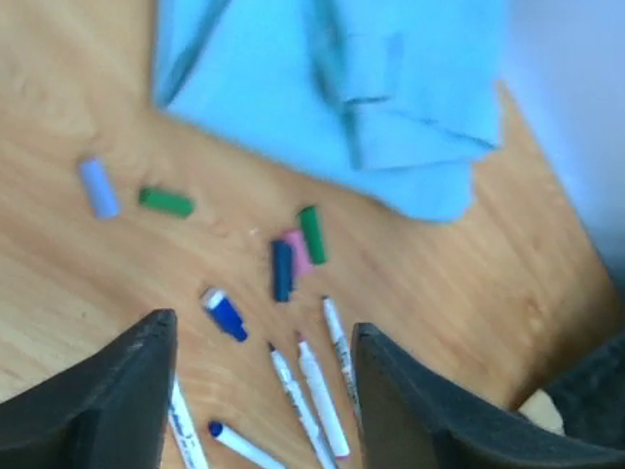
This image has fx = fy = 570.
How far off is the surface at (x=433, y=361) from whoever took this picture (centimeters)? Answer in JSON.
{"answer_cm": 51.8}

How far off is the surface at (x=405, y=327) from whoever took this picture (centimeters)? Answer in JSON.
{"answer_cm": 48.8}

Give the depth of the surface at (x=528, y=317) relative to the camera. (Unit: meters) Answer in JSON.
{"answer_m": 0.649}

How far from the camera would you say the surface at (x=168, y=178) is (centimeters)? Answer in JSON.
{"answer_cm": 32.6}

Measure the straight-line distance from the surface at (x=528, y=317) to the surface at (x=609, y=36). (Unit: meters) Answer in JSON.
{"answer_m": 0.294}

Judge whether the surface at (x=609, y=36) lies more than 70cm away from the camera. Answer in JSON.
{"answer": false}

